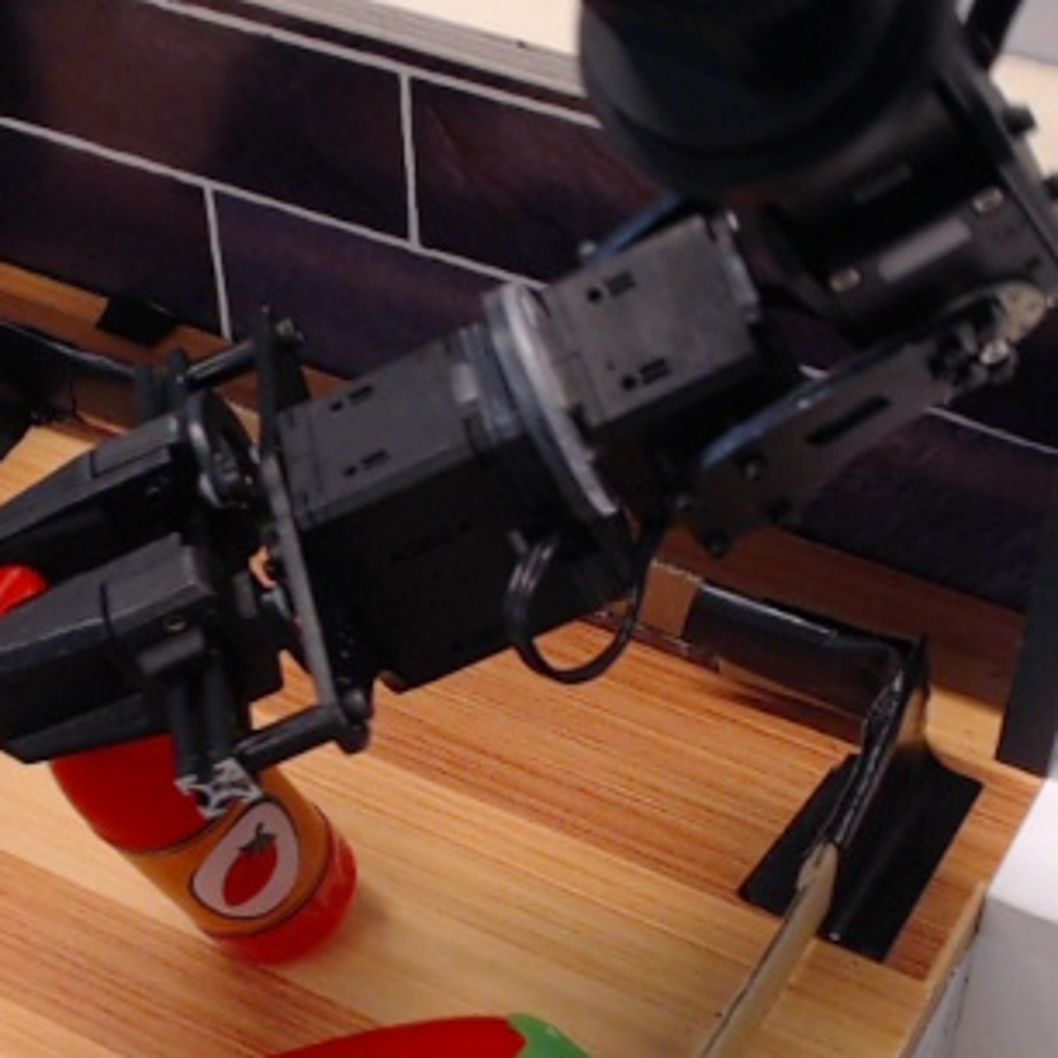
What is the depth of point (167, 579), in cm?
32.6
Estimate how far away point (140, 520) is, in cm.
35.4
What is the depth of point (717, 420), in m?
0.33
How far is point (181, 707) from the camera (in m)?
0.32
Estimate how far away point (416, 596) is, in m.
0.34
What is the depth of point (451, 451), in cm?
32.3
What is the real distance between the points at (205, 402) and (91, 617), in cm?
6.4
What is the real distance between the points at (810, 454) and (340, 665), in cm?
8.2
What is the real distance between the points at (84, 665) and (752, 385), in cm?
11.2
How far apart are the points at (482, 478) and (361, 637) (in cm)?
3.4
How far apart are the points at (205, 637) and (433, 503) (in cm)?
4.1
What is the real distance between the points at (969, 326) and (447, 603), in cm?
9.4
